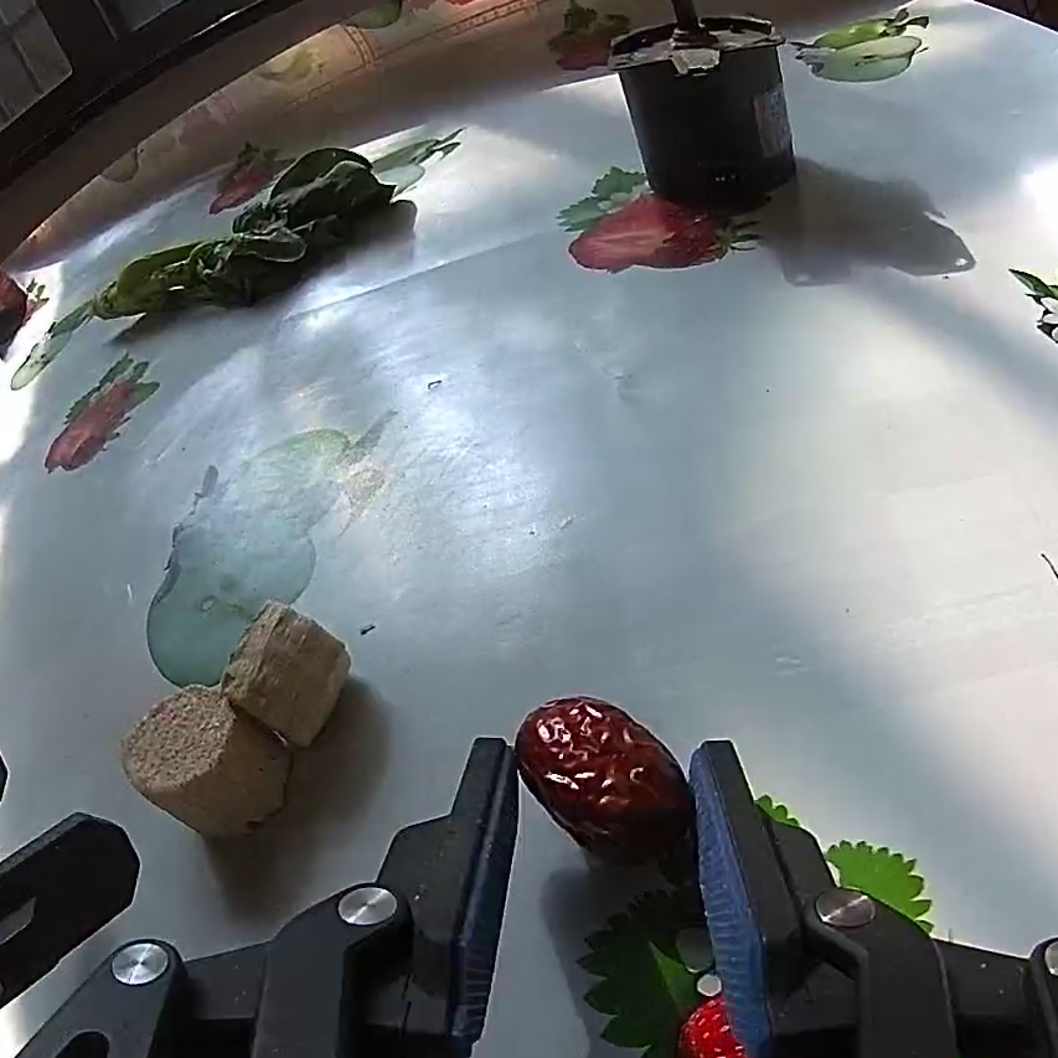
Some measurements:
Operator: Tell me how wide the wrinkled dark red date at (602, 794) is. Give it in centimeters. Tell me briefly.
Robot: The real-world width of the wrinkled dark red date at (602, 794) is close to 2.1 cm.
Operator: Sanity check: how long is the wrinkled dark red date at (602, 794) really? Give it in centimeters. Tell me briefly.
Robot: End to end, the wrinkled dark red date at (602, 794) spans about 3.1 cm.
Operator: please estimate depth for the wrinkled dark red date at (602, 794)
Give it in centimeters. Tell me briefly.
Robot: Measured from the camera, the wrinkled dark red date at (602, 794) is 11.3 cm away.
